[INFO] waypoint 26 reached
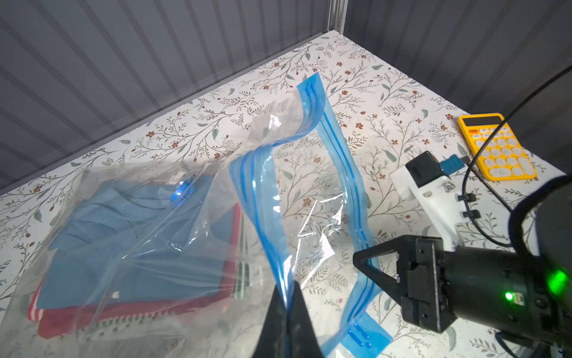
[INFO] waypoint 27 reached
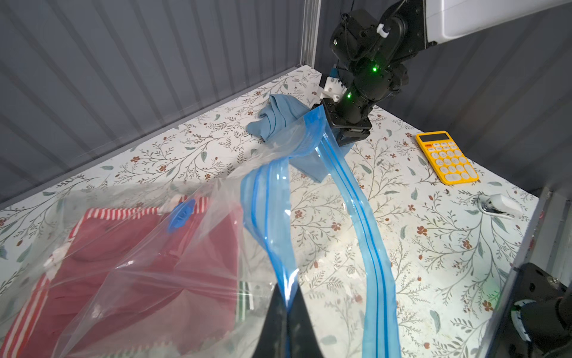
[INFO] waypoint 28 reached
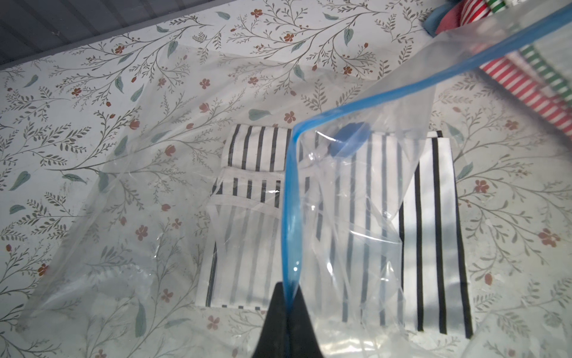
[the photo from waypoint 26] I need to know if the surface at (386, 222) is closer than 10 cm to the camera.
No.

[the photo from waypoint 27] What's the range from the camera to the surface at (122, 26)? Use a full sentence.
From the lens, the surface at (122, 26) is about 39.3 cm away.

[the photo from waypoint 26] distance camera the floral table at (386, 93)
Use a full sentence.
The range from the camera to the floral table at (386, 93) is 48.6 cm.

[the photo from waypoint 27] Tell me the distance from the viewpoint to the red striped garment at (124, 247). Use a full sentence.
The depth at the red striped garment at (124, 247) is 33.3 cm.

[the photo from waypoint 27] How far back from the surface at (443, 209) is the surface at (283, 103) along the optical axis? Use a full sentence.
Seen from the camera, the surface at (283, 103) lies further off than the surface at (443, 209) by about 12.9 cm.

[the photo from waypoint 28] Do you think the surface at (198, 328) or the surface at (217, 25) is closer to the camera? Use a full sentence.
In the comparison between the surface at (198, 328) and the surface at (217, 25), the closer to the camera is the surface at (198, 328).

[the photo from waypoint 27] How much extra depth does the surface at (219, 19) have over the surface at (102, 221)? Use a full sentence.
Compared with the surface at (102, 221), the surface at (219, 19) is farther from the lens by 14.0 cm.

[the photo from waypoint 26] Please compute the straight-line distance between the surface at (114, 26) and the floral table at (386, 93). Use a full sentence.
The distance separating the surface at (114, 26) and the floral table at (386, 93) is roughly 58.8 cm.

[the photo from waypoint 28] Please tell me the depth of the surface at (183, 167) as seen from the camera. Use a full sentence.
Measured from the camera, the surface at (183, 167) is 27.1 cm away.

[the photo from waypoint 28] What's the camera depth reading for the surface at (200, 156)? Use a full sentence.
From the lens, the surface at (200, 156) is about 27.3 cm away.

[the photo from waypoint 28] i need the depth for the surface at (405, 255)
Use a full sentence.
The estimated depth of the surface at (405, 255) from the camera is 21.9 cm.

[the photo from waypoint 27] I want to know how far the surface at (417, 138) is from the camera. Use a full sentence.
The distance between the lens and the surface at (417, 138) is 50.0 cm.

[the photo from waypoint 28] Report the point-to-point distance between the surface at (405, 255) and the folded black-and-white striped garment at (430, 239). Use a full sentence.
The 3D distance between the surface at (405, 255) and the folded black-and-white striped garment at (430, 239) comes to 3.4 cm.

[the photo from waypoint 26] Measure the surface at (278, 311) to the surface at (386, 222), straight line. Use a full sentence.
The distance from the surface at (278, 311) to the surface at (386, 222) is 32.0 cm.

